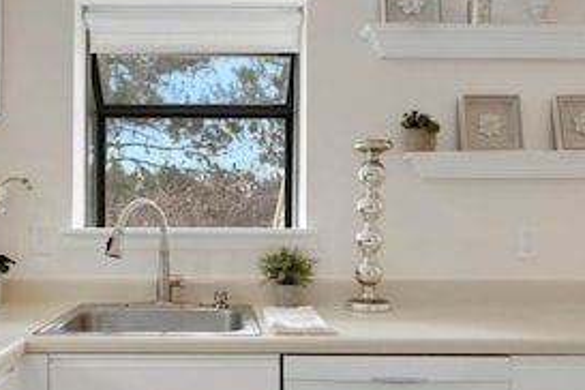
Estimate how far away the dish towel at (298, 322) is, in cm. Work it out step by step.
Opposite edges: (264, 328), (334, 328)
Actual size: about 19.0 cm
Size in the image = 334 - 264 = 70 px
Focal length: about 650 px
Depth = focal length * actual size / size in the image = 650 * 19.0 / 70 = 176.4 cm
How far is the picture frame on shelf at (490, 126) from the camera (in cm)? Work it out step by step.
Opposite edges: (457, 123), (522, 123)
Actual size: about 22.3 cm
Size in the image = 522 - 457 = 65 px
Depth = focal length * actual size / size in the image = 650 * 22.3 / 65 = 223.0 cm
